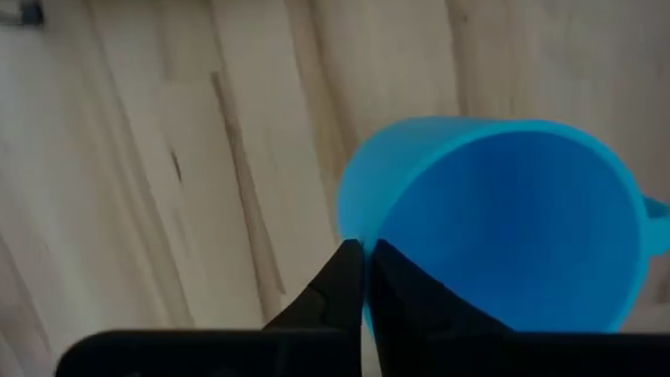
Is point column 55, row 294 less than 15 cm out from the lens?
=> No
Guess how far point column 135, row 288 is from the lens.
=> About 26.4 cm
How much distance lies between point column 632, row 54 and point column 22, row 127, point to point?
=> About 38.9 cm
Estimate the distance that separates point column 135, row 288 and point column 184, row 269.
=> About 4.0 cm
